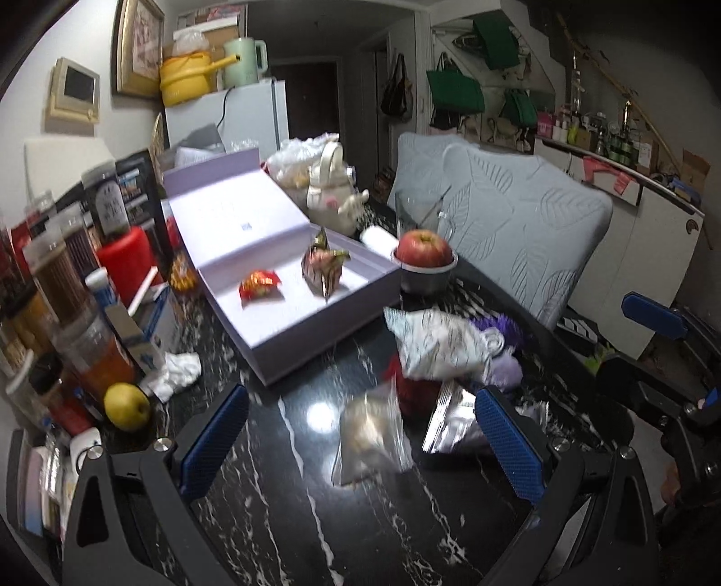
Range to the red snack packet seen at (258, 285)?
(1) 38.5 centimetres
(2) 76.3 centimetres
1
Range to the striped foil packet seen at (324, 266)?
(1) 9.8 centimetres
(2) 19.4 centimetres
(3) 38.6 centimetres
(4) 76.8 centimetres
3
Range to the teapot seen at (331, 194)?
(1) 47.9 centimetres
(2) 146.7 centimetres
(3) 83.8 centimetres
1
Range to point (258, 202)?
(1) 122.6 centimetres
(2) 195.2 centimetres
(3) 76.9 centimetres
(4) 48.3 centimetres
4
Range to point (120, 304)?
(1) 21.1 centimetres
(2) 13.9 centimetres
1
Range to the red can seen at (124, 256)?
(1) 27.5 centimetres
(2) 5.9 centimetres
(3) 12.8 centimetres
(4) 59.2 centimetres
1
